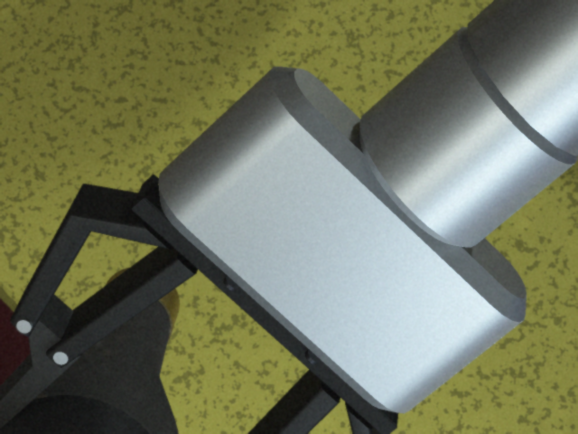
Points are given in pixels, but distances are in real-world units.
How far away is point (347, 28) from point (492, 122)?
0.525 metres

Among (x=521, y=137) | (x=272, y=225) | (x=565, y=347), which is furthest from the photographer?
(x=565, y=347)

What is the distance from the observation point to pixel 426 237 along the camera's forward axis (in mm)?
509

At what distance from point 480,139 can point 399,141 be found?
0.077ft

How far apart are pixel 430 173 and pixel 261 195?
51mm

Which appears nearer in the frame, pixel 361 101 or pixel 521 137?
pixel 521 137

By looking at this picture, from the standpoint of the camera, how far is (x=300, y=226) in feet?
1.674

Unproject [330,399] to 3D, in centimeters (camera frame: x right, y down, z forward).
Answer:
(1.3, 5.5, 53.8)

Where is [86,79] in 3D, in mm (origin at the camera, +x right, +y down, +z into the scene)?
(-112, -76, 981)

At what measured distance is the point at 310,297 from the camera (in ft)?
1.707

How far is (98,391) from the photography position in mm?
566

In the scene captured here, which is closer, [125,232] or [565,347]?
[125,232]

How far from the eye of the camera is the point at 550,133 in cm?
48.1

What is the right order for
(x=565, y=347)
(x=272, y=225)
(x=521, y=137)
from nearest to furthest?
(x=521, y=137) → (x=272, y=225) → (x=565, y=347)

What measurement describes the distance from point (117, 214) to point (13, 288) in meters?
0.419

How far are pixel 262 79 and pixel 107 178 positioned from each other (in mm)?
460

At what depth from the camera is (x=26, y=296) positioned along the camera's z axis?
535 millimetres

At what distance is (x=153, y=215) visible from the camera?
0.521m

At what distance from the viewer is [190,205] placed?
1.680 feet

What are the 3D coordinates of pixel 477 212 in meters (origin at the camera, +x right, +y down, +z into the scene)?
(0.053, -0.001, 0.494)

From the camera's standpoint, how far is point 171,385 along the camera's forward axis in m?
0.911

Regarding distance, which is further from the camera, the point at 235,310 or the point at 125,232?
the point at 235,310

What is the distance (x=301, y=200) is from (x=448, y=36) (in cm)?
50.7
